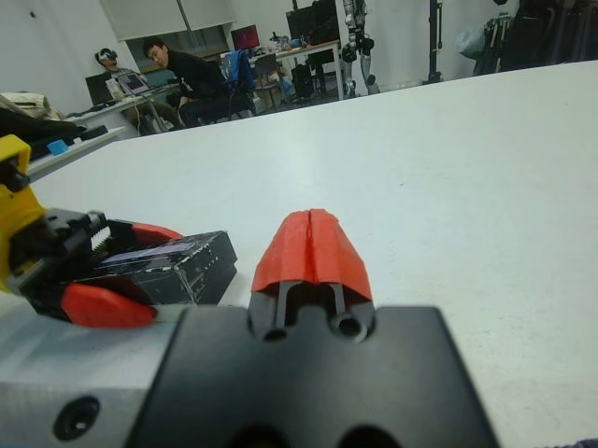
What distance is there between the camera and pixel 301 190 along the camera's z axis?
0.302m

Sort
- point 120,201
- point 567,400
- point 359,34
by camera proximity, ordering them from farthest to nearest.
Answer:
1. point 359,34
2. point 120,201
3. point 567,400

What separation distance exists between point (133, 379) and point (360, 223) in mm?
184

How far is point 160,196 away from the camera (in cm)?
38.4

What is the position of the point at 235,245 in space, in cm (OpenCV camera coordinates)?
(-6.3, 0.3, 24.4)

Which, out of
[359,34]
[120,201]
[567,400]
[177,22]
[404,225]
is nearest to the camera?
[567,400]

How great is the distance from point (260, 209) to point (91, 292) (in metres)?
0.159

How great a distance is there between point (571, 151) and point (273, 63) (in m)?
4.147

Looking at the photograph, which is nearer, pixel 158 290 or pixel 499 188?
pixel 158 290

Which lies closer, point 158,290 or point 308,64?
point 158,290

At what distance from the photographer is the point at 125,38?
128.15 inches

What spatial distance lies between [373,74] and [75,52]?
3104 mm

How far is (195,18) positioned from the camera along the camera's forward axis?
3842mm

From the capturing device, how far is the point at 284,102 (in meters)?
4.054

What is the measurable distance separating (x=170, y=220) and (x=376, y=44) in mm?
3172

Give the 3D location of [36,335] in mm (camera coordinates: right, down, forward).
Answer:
(-204, 71, 204)

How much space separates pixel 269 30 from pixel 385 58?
6.882ft

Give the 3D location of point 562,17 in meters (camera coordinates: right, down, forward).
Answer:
(1.748, -1.541, 1.803)

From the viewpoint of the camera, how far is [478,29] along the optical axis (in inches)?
88.22

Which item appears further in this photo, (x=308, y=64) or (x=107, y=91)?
(x=308, y=64)

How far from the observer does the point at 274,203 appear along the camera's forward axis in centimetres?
29.2

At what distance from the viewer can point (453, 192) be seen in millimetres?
234

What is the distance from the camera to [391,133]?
0.385 m
